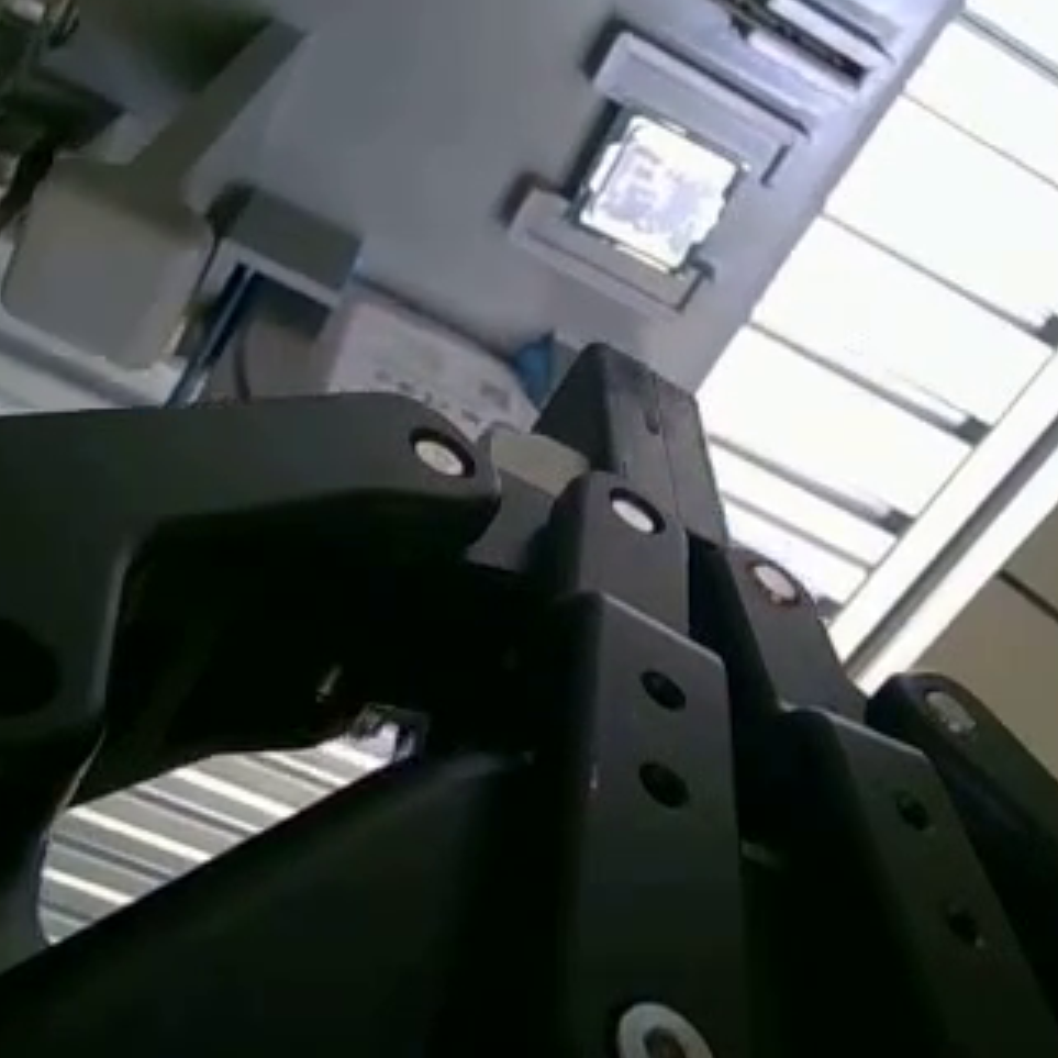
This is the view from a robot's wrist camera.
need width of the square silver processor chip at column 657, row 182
3.6 cm
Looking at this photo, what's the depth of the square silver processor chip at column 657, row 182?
34.2 cm
